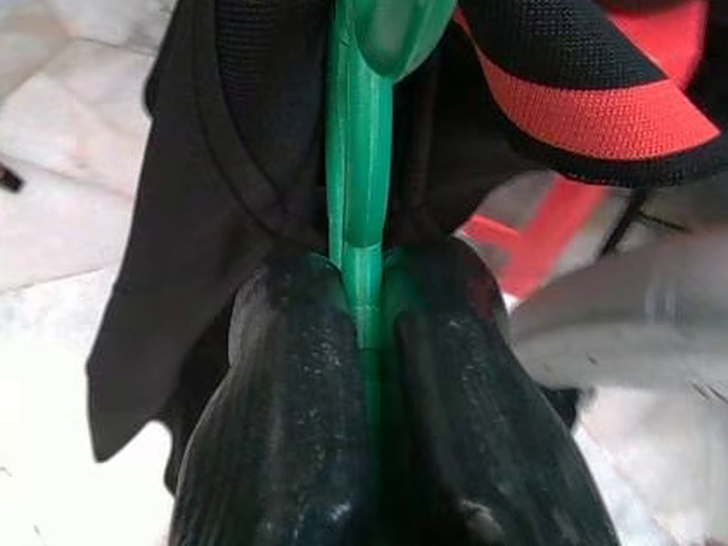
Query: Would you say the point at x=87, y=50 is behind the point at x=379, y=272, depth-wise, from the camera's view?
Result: Yep
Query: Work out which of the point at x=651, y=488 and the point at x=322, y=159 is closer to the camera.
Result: The point at x=322, y=159
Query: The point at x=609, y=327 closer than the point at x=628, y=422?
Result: Yep
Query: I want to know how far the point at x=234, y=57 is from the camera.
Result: 96mm
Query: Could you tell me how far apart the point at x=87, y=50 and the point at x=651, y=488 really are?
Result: 997mm
